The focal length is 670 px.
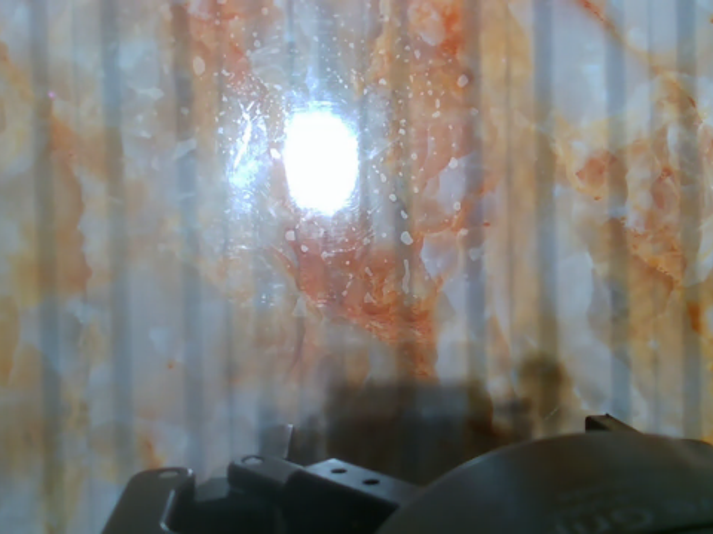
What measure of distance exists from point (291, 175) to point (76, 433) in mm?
215

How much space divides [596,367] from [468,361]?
0.266 feet

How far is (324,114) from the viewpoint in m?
0.43

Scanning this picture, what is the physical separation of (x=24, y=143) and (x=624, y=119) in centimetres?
38.0

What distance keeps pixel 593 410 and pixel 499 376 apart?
63 millimetres

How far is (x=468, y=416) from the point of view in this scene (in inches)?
17.09

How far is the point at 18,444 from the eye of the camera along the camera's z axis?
0.42m

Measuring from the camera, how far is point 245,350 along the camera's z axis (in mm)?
426

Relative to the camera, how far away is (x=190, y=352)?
42.5 cm

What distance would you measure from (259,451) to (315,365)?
0.07 m

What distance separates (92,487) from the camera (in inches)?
16.63

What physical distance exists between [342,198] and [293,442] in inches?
6.31

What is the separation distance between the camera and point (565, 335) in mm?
437

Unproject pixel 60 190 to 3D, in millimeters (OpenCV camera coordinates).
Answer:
(-189, -49, 420)

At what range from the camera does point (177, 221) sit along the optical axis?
423 mm

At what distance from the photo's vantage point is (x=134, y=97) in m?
0.42

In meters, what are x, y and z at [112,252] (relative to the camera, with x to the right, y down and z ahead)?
(-0.156, -0.009, 0.422)

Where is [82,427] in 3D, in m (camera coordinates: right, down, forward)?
(-0.175, 0.103, 0.422)
